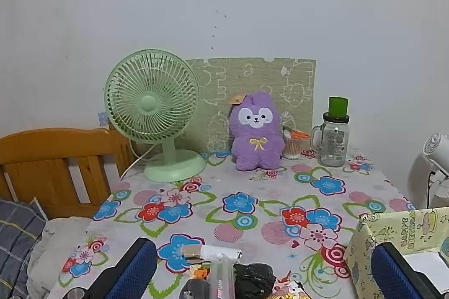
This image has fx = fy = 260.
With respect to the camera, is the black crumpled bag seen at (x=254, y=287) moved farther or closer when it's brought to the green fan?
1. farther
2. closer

1.

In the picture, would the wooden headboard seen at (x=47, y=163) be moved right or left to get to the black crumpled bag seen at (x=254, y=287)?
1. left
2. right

2.

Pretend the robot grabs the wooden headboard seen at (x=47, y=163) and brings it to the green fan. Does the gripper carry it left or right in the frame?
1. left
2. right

2.

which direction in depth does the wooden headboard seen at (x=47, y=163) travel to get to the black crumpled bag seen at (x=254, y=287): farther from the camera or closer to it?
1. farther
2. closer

2.

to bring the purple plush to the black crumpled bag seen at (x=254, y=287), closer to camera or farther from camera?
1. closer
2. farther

1.

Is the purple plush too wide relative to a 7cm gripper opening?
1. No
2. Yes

2.

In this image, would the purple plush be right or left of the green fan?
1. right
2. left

1.

